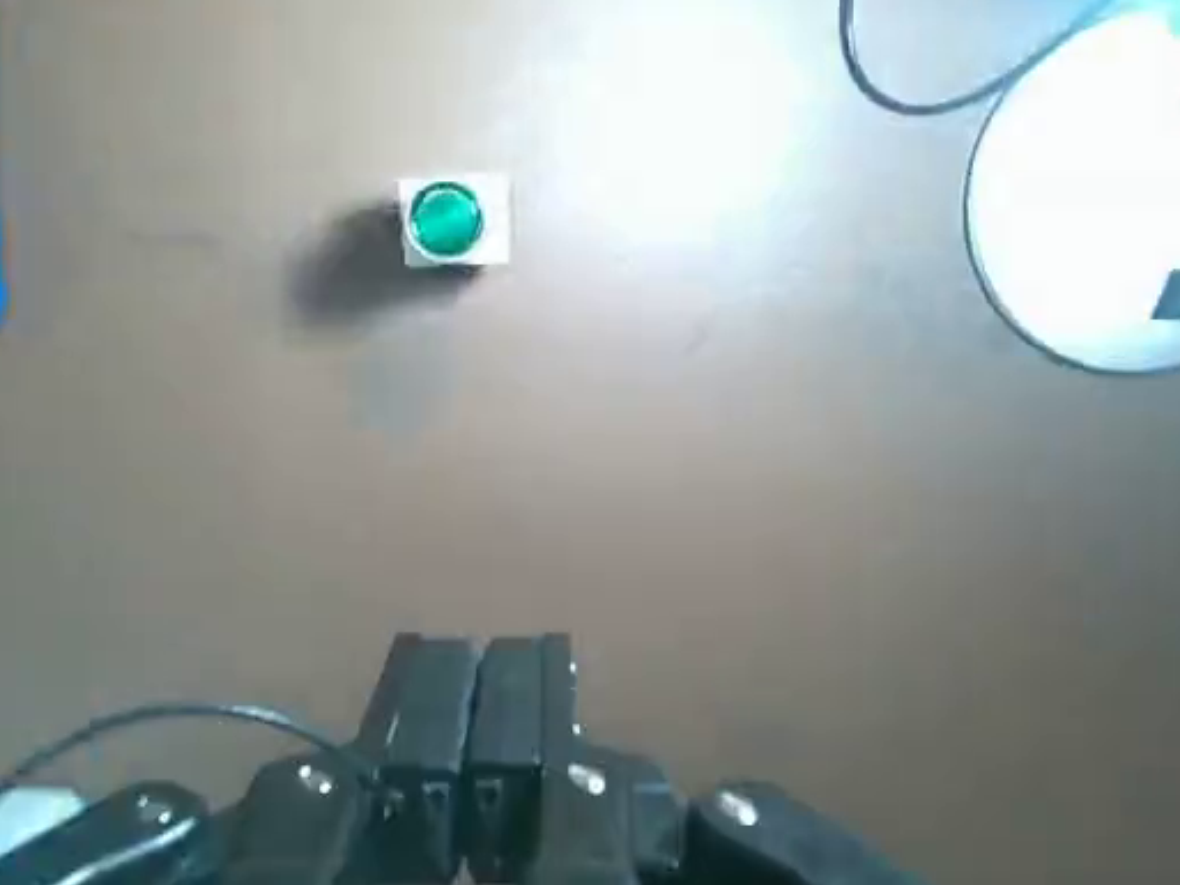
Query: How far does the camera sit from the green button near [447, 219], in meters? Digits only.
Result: 0.275
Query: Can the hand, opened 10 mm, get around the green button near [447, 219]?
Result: no
